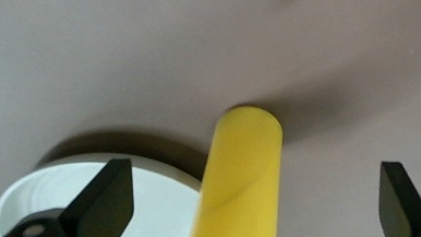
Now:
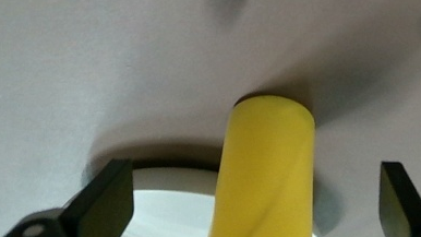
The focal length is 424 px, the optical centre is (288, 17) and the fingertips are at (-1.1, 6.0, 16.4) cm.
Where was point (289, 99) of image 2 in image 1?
[272, 115]
